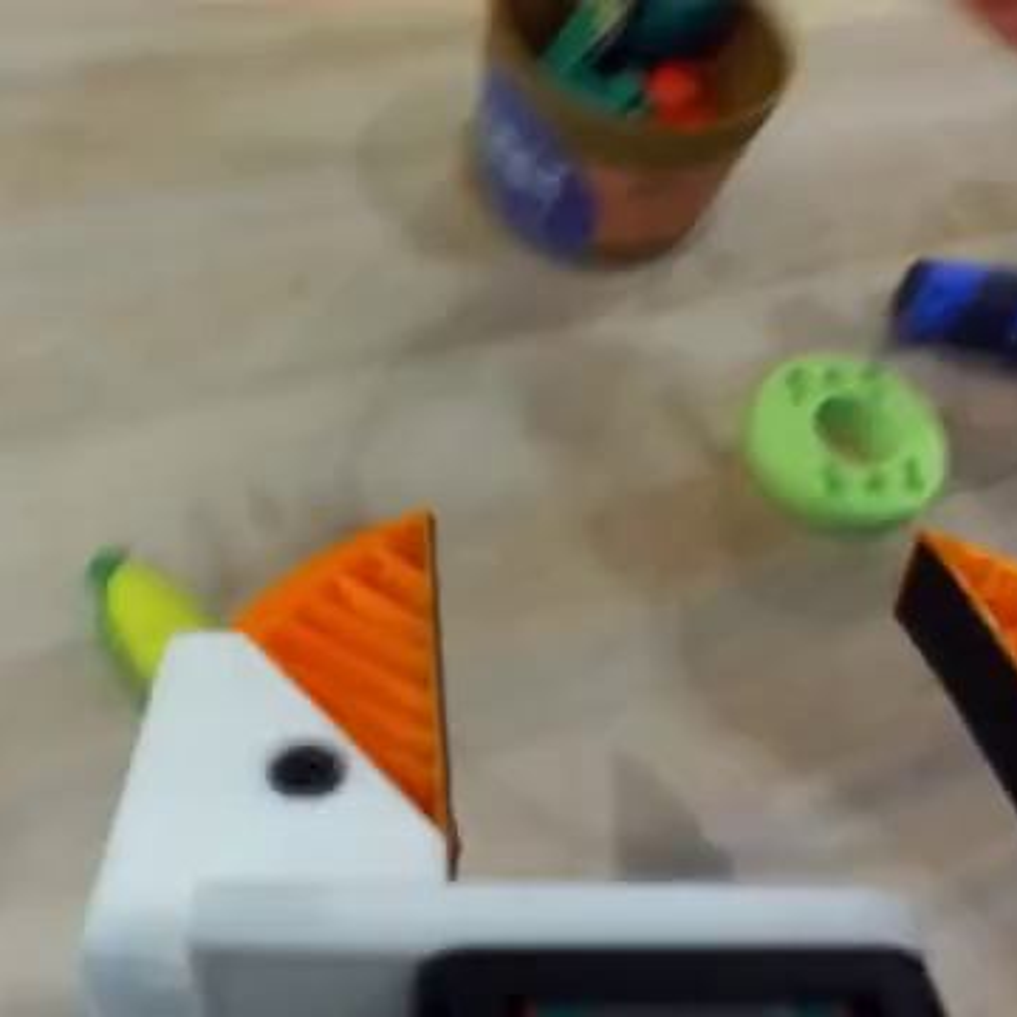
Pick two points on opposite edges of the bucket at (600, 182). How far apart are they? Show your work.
Actual span ≈ 12.7 cm
Edges: (476, 129), (758, 129)
Apparent span = 758 − 476 = 282 px
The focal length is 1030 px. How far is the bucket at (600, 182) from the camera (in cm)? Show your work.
Distance = focal length × actual span / apparent span = 1030 × 12.7 / 282 = 46.4 cm
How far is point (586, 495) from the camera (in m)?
0.449
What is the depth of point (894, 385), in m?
0.477
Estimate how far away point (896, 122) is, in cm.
61.4
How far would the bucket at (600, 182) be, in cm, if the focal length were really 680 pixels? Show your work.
Distance = focal length × actual span / apparent span = 680 × 12.7 / 282 = 30.6 cm
